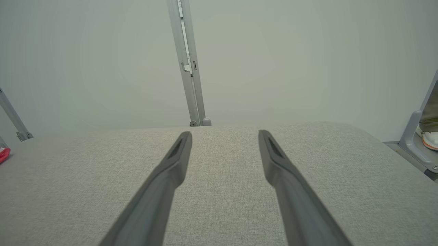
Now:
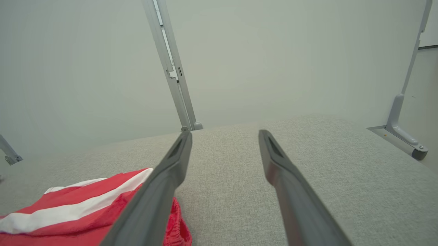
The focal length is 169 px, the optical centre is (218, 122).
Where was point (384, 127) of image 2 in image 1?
[397, 143]
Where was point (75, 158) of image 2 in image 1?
[84, 141]
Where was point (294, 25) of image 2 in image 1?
[317, 28]
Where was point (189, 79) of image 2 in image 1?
[202, 75]
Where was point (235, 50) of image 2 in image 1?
[253, 49]
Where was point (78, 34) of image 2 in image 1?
[98, 19]
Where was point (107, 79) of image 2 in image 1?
[122, 67]
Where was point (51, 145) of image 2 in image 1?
[62, 126]
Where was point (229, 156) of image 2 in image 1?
[238, 156]
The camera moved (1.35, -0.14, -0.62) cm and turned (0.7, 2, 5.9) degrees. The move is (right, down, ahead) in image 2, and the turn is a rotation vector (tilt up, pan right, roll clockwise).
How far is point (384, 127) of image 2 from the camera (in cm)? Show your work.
In image 1: (397, 143)
Lens distortion: too large to triangulate
Estimated depth ~ 81.3 cm
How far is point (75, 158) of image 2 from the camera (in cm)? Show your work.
In image 1: (84, 141)
Lens distortion: small
With the camera's turn undone = (84, 141) rotated by (-0.7, -2, -5.9) degrees = (77, 158)
Shift in x = 77 - 75 = 2 px, too small to triangulate
Estimated depth ~ 44.0 cm
